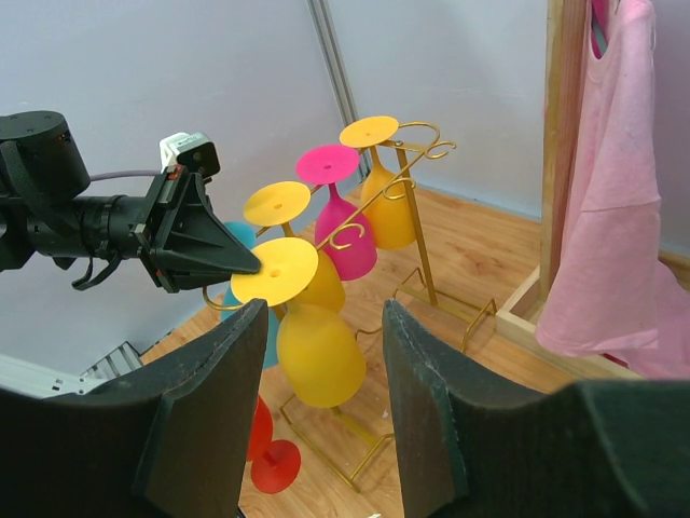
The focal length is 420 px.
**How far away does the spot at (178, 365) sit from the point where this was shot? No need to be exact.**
roughly 0.09 meters

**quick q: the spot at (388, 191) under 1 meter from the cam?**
yes

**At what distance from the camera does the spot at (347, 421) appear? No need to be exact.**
roughly 0.61 meters

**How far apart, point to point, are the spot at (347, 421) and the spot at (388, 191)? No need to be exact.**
roughly 0.33 meters

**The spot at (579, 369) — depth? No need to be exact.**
roughly 0.55 meters

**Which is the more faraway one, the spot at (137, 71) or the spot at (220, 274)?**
the spot at (137, 71)

